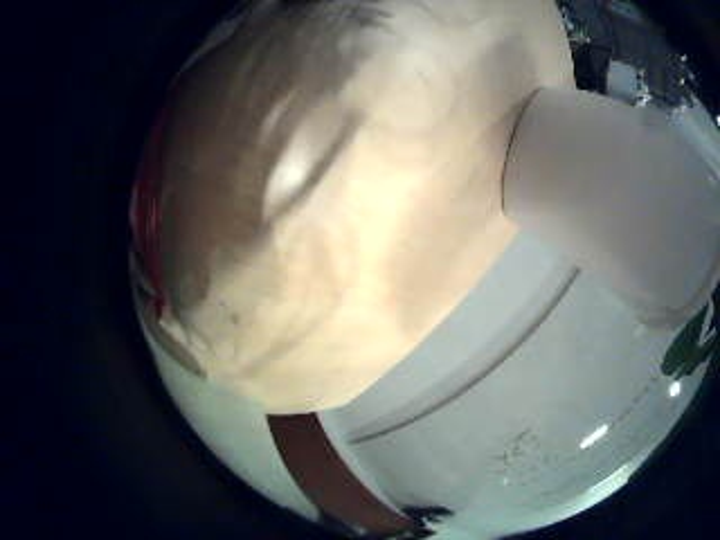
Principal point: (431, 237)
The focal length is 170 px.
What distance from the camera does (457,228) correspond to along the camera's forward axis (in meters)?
0.142

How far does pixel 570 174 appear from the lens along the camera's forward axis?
0.088 m

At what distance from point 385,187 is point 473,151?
6.6 centimetres

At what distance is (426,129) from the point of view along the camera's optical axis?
0.257ft

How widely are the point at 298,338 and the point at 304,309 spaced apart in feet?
0.126

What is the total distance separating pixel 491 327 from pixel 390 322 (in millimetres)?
586

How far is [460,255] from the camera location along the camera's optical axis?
170 mm

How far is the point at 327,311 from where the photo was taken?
0.334 feet

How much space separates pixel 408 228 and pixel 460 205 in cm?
4.6

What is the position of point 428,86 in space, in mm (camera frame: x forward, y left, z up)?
(65, 2, 74)

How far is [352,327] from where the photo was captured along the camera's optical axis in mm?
128

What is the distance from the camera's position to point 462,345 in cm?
62.7

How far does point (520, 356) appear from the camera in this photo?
509 millimetres

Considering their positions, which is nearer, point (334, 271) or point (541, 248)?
point (334, 271)

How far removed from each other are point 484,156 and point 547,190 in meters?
0.053

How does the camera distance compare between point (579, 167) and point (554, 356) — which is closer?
point (579, 167)

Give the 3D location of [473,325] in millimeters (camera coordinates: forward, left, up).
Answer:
(635, -171, -358)

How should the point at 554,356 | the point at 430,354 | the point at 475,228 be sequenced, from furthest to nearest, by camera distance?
the point at 430,354
the point at 554,356
the point at 475,228

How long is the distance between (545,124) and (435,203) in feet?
0.338

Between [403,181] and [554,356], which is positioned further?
[554,356]

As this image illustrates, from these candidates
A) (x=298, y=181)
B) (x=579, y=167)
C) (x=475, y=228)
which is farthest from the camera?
(x=475, y=228)

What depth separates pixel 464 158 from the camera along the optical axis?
0.105 metres

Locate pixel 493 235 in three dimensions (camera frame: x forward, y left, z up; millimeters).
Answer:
(196, -74, 3)
